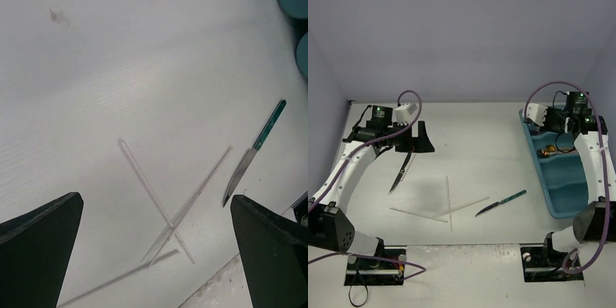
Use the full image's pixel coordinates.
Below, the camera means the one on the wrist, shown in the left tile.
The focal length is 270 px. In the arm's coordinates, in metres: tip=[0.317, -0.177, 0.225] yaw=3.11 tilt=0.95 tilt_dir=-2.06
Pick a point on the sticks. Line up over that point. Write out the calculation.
Sticks: pixel (156, 199)
Going straight down, the gripper lands at: (73, 173)
Error right in the image ≈ 0.113 m
Error up in the image ≈ -0.042 m
Image right, in the arm's axes = (cos(yaw), sin(yaw)) = (cos(3.11), sin(3.11)) = (-1.000, 0.032)
Image up, in the arm's axes = (-sin(yaw), cos(yaw)) = (-0.032, -1.000)
Move = error right × image right + error up × image up = 0.113 × (-1.000, 0.032) + (-0.042) × (-0.032, -1.000) = (-0.112, 0.046) m
New position = tip + move = (0.317, -0.177) + (-0.112, 0.046) = (0.205, -0.131) m
Length of the move = √((-0.112)² + 0.046²) = 0.121 m
Lined up before the move (within 0.02 m)? 0.121 ≥ 0.02, so no
